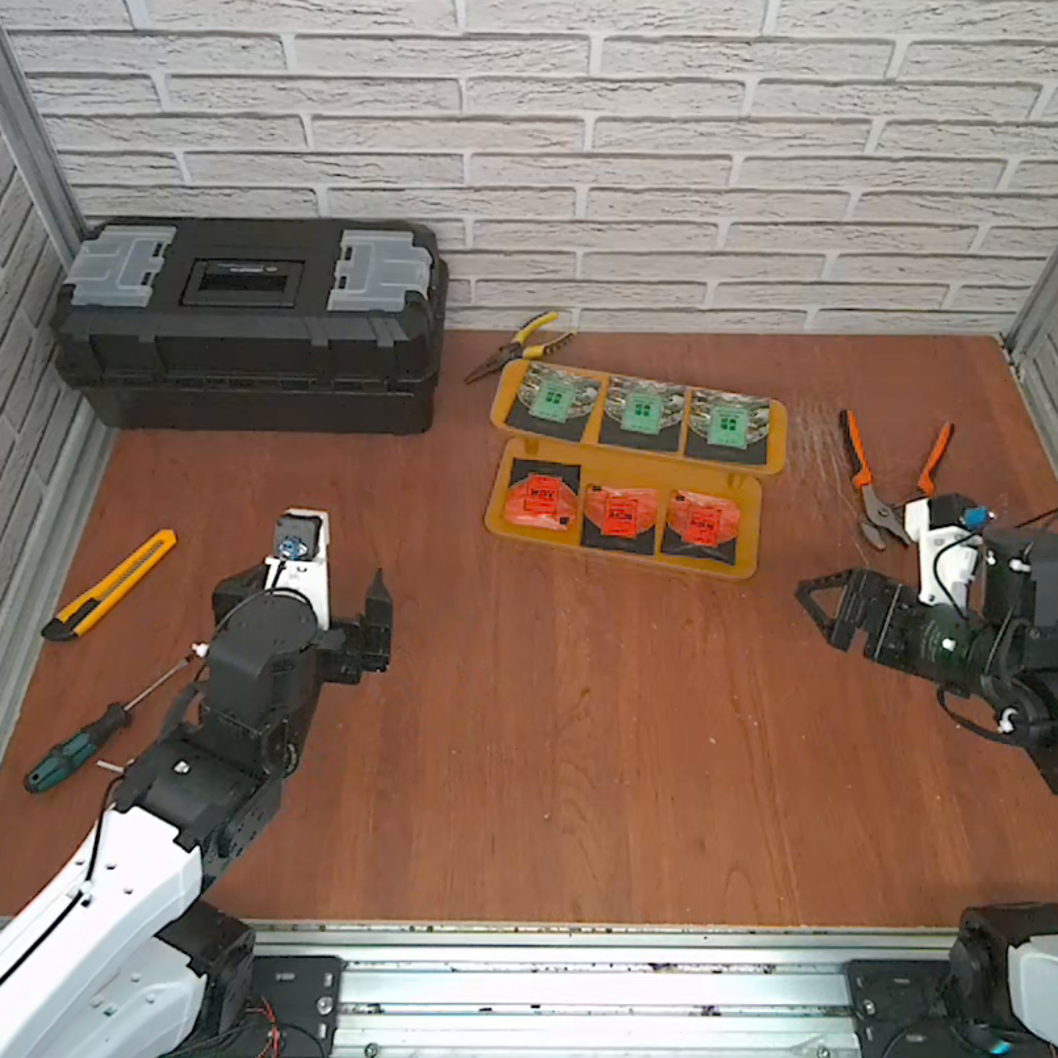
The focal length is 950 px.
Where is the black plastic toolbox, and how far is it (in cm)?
(280, 325), 100.9 cm
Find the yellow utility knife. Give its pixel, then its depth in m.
(136, 571), 0.997 m
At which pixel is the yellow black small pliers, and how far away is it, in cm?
(529, 342), 121.9 cm
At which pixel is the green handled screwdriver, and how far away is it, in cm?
(84, 741), 86.9 cm
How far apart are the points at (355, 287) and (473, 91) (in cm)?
24.3
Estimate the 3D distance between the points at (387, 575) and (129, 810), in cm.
46.0
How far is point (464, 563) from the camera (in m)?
1.021
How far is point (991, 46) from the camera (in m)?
0.970
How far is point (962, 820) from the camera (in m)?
0.856
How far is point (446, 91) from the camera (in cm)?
100.8
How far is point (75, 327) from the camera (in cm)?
100.3
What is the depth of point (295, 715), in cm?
63.4
